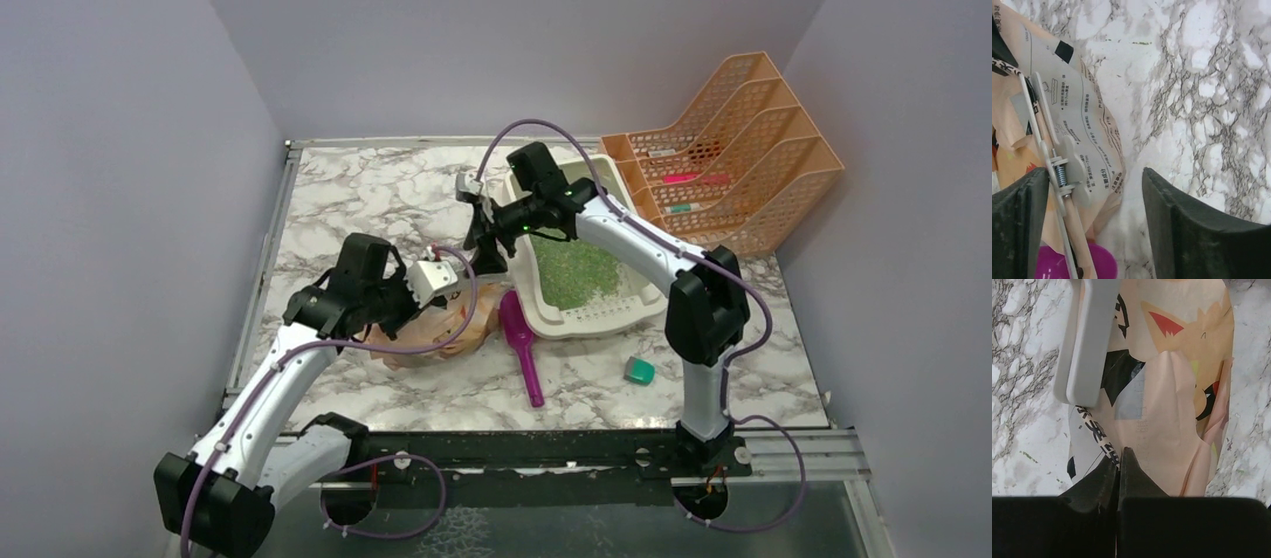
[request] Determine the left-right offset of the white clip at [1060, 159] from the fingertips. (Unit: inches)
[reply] left by 1.0
